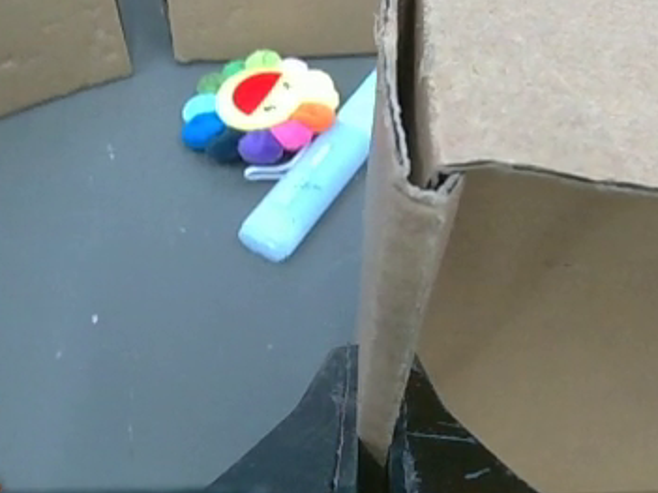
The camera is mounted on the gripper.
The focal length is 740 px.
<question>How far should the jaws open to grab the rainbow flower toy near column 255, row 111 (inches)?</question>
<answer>2.8 in</answer>
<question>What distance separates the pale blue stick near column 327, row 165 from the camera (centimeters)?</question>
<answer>31.2 cm</answer>
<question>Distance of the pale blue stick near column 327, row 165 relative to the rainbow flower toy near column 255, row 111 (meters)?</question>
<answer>0.042 m</answer>
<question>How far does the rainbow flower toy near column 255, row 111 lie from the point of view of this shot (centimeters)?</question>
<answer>32.2 cm</answer>
